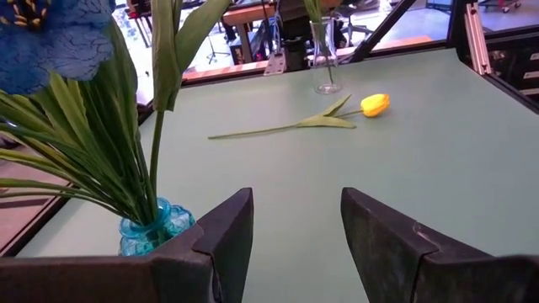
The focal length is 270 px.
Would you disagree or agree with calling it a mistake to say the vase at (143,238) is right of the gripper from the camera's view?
agree

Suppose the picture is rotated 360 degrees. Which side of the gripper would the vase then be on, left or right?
left

